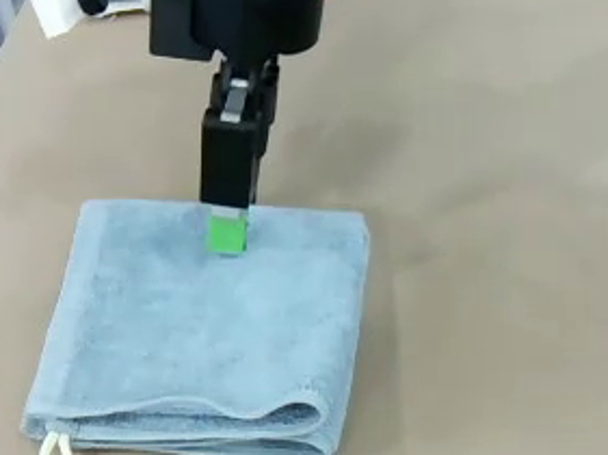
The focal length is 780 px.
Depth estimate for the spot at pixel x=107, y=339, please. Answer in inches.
17.4 in

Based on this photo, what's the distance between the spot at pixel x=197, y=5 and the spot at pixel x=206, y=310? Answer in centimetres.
17.5 cm

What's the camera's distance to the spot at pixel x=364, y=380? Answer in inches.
16.8 in

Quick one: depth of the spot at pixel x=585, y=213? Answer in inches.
19.9 in

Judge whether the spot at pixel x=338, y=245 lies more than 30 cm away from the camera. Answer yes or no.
yes

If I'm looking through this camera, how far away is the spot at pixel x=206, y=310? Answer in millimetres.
454 mm

